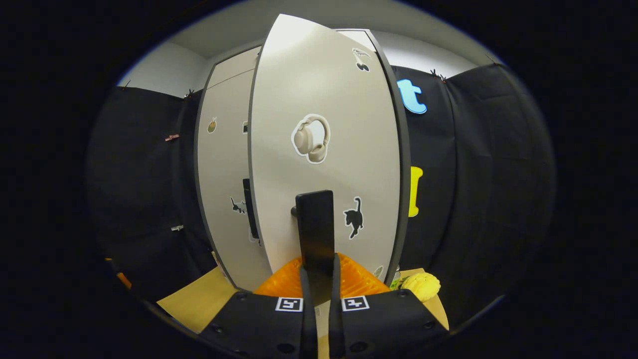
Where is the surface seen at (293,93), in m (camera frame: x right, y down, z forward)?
(-0.023, -0.088, 0.117)

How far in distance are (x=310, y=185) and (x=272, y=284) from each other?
3.67 inches

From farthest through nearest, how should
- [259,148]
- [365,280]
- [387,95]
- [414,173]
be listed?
[414,173]
[387,95]
[259,148]
[365,280]

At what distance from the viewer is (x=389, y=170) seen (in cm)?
19.9

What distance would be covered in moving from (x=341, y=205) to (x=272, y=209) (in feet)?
0.218

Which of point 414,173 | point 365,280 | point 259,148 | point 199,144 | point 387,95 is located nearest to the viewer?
point 365,280

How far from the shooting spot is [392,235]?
222mm

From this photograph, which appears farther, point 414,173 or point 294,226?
point 414,173

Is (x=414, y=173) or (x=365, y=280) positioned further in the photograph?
(x=414, y=173)

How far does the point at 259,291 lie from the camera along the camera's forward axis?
7.4 centimetres

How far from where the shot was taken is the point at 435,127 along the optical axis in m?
0.628

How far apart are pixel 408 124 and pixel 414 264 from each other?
92.3cm

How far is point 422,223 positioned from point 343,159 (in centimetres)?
81.3

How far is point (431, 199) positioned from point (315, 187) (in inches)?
31.62

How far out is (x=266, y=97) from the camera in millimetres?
108

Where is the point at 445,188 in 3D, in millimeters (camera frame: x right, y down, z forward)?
(670, 29, 657)

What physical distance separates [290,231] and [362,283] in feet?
0.246

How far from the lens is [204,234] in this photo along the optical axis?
74.2cm

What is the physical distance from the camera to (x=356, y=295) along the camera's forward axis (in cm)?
7.0

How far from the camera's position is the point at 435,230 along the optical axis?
0.694m

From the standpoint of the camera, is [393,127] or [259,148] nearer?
[259,148]

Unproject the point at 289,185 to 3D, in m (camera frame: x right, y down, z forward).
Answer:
(-0.024, 0.002, 0.125)

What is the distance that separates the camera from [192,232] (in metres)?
0.722
